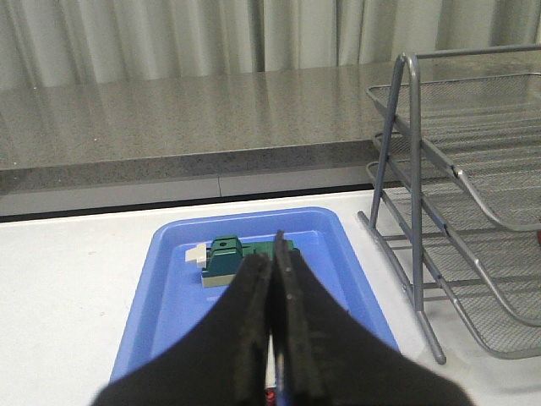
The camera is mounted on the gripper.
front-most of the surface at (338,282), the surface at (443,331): the surface at (443,331)
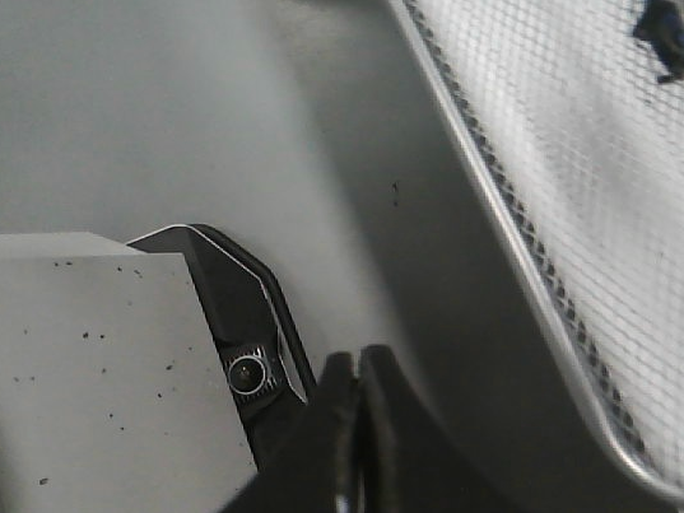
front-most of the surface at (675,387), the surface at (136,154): the surface at (675,387)
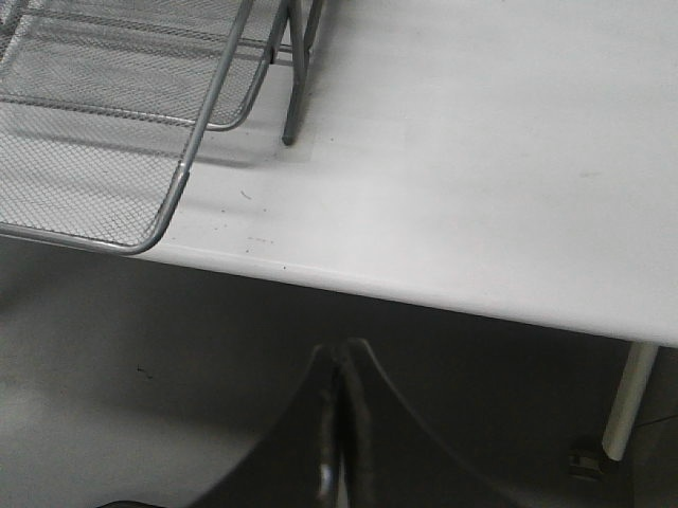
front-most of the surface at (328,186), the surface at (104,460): the surface at (328,186)
